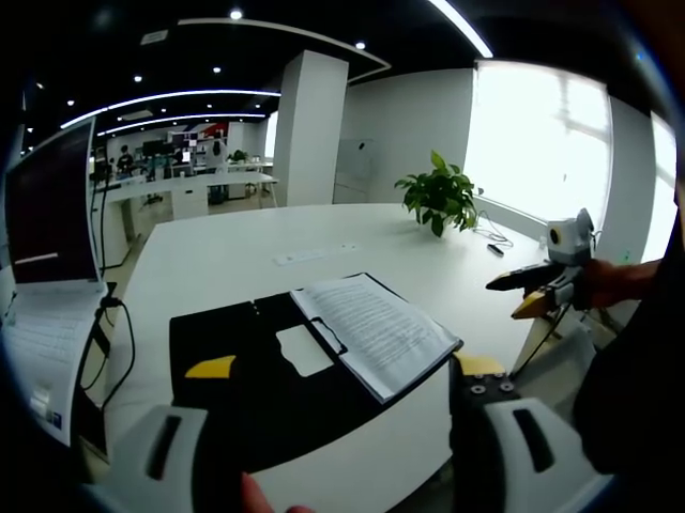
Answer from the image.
Operator: Does the camera see the spot at pixel (355, 351) from a shorter distance than the folder at pixel (269, 369)?
Options: Yes | No
Robot: No
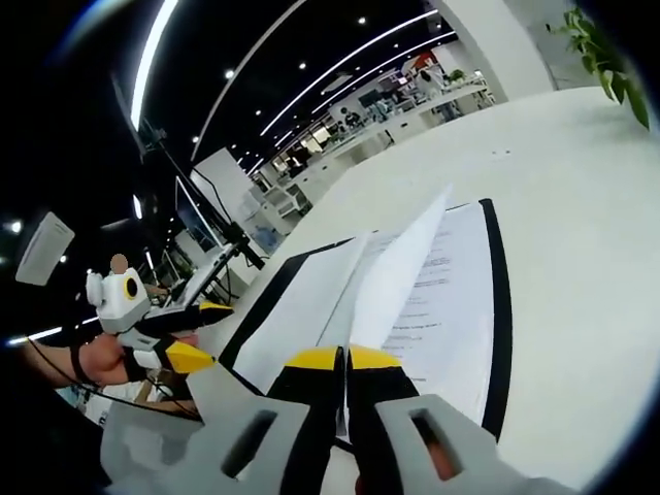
Operator: Does the camera see the spot at pixel (468, 244) from a shorter distance than the spot at pixel (328, 193)?
Options: Yes | No
Robot: Yes
